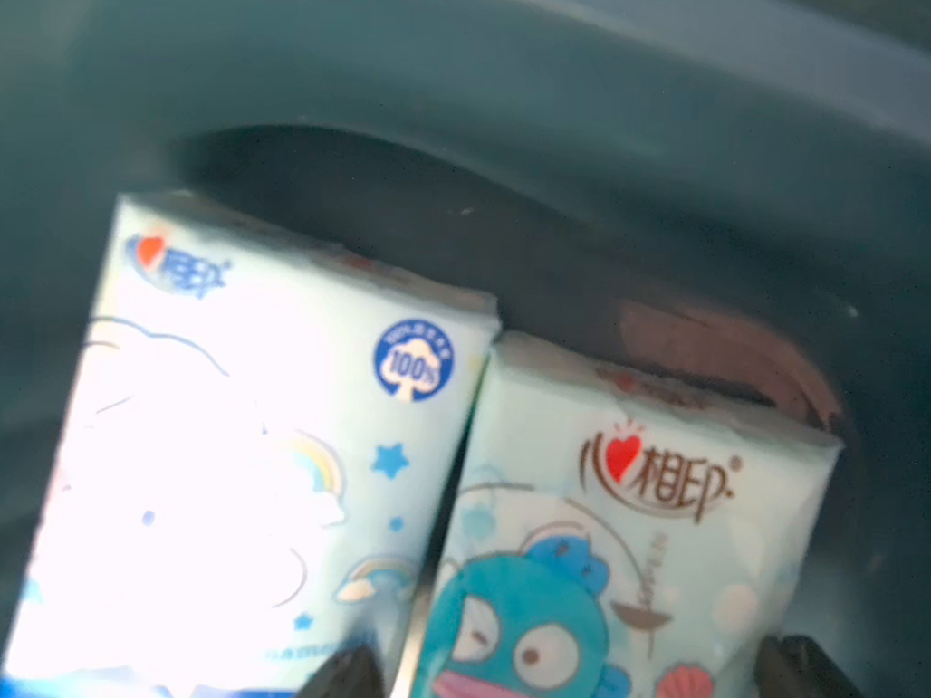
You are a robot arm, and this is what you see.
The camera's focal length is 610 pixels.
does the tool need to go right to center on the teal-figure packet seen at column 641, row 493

yes

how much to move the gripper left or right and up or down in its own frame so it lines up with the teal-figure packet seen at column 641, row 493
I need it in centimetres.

1.2 cm to the right, 3.3 cm up

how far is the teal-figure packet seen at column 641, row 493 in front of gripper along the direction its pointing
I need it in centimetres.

~0.5 cm

